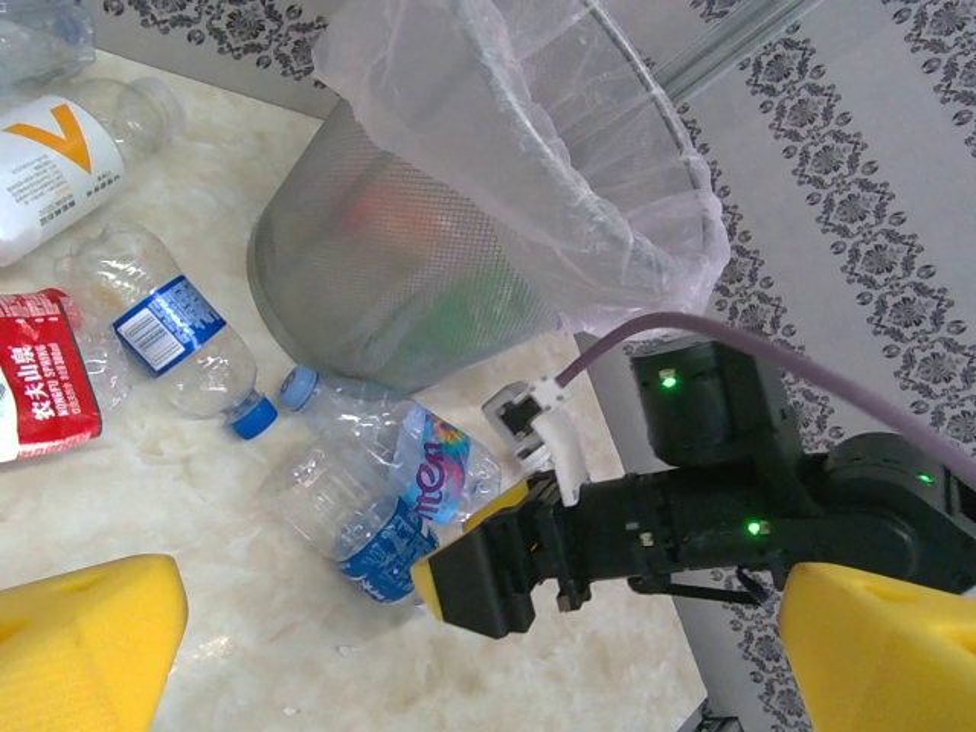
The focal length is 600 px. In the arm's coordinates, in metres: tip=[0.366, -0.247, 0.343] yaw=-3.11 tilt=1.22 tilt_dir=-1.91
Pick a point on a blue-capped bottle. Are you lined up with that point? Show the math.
Blue-capped bottle: at (124, 278)
Going straight down, the gripper lands at: (9, 718)
Error right in the picture ≈ -0.041 m, after correcting for the viewing angle (in raw pixels, the point is right of the landing spot)
Error up in the picture ≈ 0.218 m
Picture right, in the arm's axes = (cos(yaw), sin(yaw)) = (cos(-3.11), sin(-3.11)) = (-1.000, -0.032)
Picture up, in the arm's axes = (-sin(yaw), cos(yaw)) = (0.032, -1.000)
Move = error right × picture right + error up × picture up = -0.041 × (-1.000, -0.032) + 0.218 × (0.032, -1.000) = (0.048, -0.217) m
New position = tip + move = (0.366, -0.247) + (0.048, -0.217) = (0.414, -0.464) m
Length of the move = √(0.048² + (-0.217)²) = 0.222 m
Lined up (within 0.02 m)? 0.222 ≥ 0.02, so no
